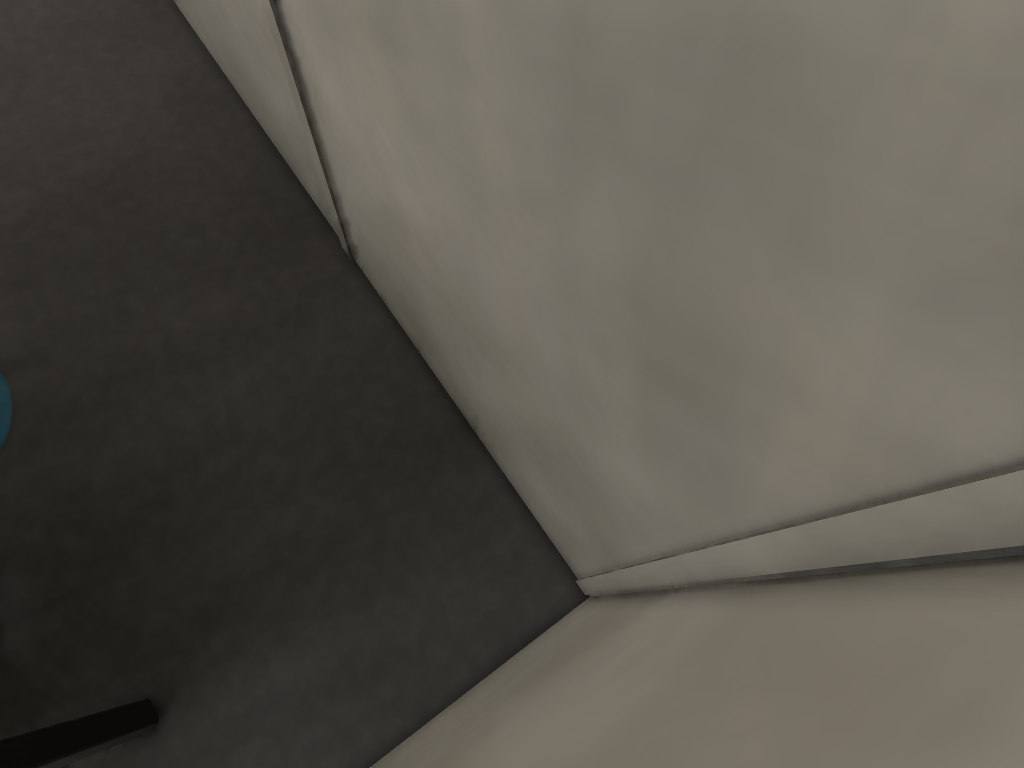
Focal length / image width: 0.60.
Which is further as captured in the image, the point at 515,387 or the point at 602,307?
the point at 515,387

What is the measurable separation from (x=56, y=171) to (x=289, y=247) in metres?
0.716

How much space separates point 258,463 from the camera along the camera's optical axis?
5.159 ft

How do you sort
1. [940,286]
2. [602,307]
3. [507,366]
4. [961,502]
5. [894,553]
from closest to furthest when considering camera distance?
1. [940,286]
2. [961,502]
3. [894,553]
4. [602,307]
5. [507,366]

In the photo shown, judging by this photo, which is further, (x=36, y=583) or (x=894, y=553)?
(x=36, y=583)

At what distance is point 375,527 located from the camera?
1541 millimetres

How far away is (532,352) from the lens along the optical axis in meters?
0.886

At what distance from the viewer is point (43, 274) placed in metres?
1.699

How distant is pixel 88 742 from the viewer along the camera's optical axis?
3.640ft

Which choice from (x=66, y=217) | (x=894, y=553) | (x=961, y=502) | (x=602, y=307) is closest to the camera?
(x=961, y=502)

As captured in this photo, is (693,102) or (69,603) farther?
(69,603)

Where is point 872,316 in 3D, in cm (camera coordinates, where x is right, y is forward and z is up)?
(20.0, 34.8, 3.7)

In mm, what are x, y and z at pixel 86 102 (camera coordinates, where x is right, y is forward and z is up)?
(-1283, 1896, 849)

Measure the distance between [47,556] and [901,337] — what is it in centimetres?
176.5

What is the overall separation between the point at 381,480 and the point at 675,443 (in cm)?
107.0

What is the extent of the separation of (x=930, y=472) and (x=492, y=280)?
59.5 centimetres

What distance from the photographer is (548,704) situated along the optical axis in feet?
2.573

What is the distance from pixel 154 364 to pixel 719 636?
157.0 cm

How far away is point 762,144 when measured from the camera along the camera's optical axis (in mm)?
348

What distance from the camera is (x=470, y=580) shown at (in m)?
1.517

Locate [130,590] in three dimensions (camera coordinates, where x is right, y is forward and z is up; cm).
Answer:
(-88.2, 145.3, -47.7)

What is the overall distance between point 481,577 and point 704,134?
131.1 centimetres

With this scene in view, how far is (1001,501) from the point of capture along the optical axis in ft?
1.089
